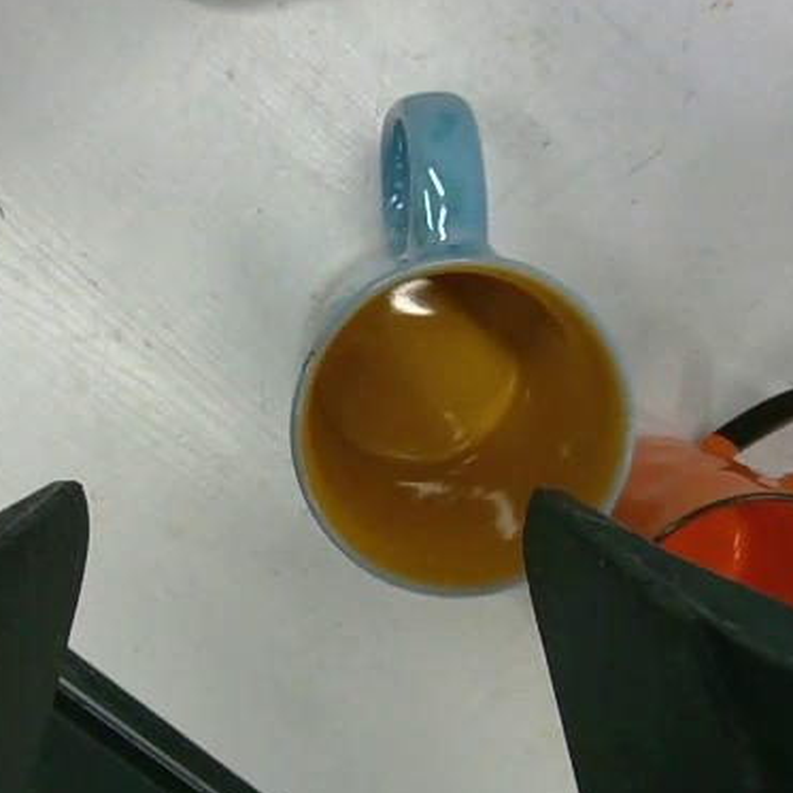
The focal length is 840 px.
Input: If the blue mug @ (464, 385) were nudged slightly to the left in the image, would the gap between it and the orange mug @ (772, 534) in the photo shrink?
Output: no
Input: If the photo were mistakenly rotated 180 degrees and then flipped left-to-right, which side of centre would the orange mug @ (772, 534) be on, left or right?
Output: right
